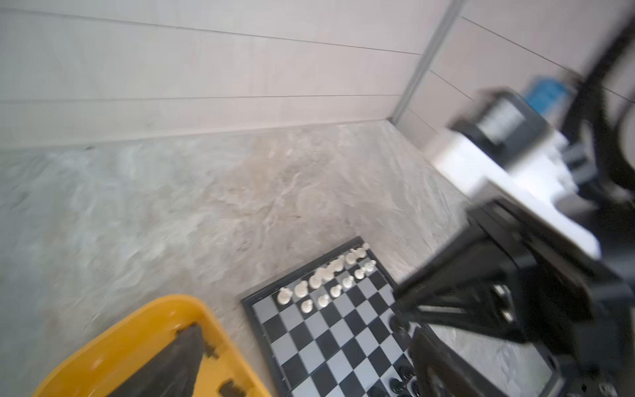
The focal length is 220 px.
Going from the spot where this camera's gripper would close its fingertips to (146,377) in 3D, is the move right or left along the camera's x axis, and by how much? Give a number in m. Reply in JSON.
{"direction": "left", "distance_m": 0.046}

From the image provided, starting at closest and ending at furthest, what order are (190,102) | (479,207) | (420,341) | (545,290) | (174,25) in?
1. (420,341)
2. (545,290)
3. (479,207)
4. (174,25)
5. (190,102)

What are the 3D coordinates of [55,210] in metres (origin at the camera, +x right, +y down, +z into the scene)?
(-0.404, -0.002, 0.356)

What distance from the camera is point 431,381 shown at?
7.9 centimetres

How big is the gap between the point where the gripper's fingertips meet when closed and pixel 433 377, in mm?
49

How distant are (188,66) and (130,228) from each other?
0.324m

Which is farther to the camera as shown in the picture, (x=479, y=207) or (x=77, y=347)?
(x=77, y=347)

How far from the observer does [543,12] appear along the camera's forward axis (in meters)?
0.505

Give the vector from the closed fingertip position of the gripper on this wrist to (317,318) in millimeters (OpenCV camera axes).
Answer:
(16, 97, 234)

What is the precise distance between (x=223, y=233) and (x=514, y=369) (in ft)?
1.783

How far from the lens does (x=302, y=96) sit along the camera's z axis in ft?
2.071

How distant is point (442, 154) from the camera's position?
0.115 metres

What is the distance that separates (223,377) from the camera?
0.279 metres

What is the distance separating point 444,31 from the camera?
26.05 inches

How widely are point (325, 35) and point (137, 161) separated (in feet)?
1.647

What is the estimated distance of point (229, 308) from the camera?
329 mm

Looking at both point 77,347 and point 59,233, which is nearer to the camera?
point 77,347

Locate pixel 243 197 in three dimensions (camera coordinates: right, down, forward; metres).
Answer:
(-0.129, -0.026, 0.454)

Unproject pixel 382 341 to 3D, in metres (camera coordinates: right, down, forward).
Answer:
(0.113, 0.182, 0.329)

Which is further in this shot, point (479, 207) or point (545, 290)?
point (479, 207)

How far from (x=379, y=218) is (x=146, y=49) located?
0.555 m

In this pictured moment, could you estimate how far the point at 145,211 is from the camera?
1.272 feet

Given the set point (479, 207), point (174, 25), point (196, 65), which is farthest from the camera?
point (196, 65)

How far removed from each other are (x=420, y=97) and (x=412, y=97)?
0.105ft

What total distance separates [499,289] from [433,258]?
0.041 meters

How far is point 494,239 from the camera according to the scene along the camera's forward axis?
140 mm

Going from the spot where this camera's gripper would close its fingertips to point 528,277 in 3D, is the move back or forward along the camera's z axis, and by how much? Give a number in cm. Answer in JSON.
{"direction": "forward", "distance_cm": 2.8}
